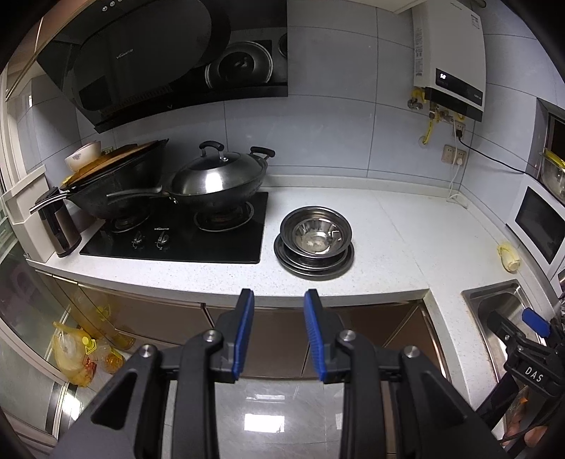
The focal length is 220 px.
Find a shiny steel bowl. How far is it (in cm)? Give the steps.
Position in the image: (314, 231)
Edge pixels: (280, 232), (351, 232)
Size in the image = 351 - 280 = 71 px
Actual size ≈ 17.5 cm
Distance from the camera = focal length * actual size / size in the image = 220 * 17.5 / 71 = 54.2 cm
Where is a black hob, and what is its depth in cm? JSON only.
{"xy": [169, 234], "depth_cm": 61.4}
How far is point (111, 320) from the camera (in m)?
0.622
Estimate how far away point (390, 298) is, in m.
0.450
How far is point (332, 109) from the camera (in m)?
0.684
